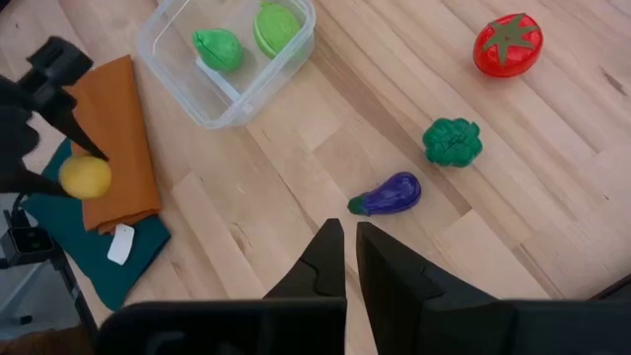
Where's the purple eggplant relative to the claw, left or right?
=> right
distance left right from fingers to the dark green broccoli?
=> right: 10.9 centimeters
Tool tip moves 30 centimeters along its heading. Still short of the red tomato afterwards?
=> no
